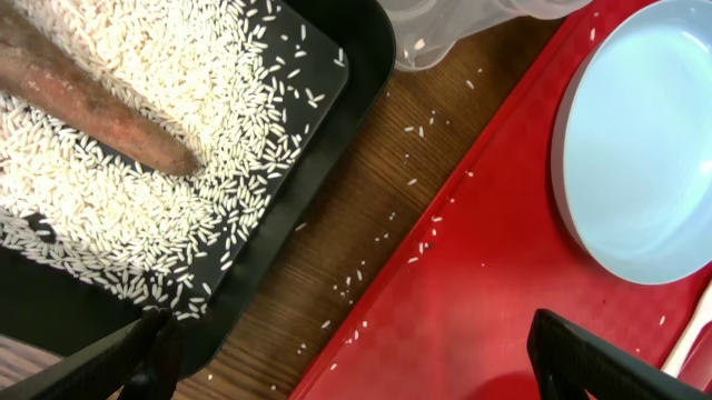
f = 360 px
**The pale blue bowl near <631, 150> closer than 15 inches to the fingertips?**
yes

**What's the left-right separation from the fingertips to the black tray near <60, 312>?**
5.0 inches left

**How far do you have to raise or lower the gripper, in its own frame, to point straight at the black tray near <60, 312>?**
1.5 inches down

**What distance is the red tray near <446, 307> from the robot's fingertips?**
about 5.8 inches

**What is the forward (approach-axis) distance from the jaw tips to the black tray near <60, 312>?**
about 1.8 inches

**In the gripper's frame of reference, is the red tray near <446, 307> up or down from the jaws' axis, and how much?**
3.5 inches down

